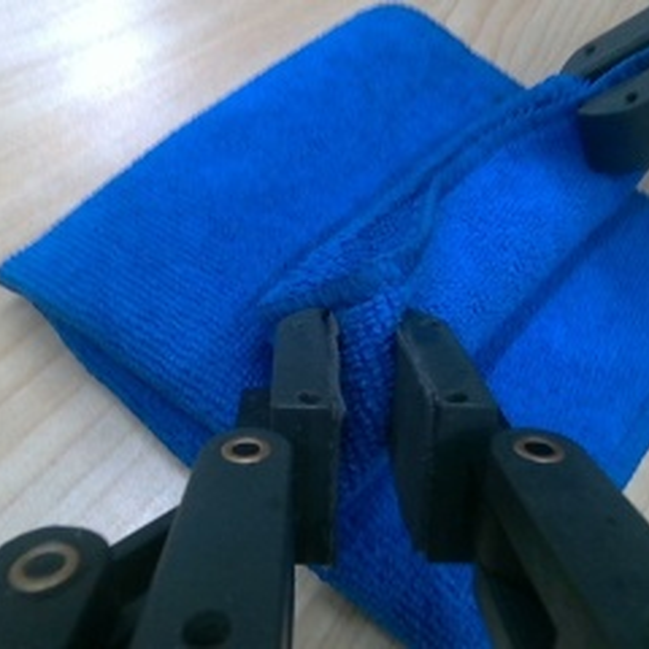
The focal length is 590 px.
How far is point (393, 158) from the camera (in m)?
0.168
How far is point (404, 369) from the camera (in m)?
0.090
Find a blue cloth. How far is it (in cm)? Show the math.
Position in the image: (379, 187)
Opposite edges: (204, 114), (625, 479)
Size in pixels = √((625 - 204)² + (479 - 114)²) = 557 px
Actual size ≈ 14.3 cm
Depth = focal length × actual size / size in pixels = 590 × 14.3 / 557 = 15.1 cm
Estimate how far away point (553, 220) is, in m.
0.150
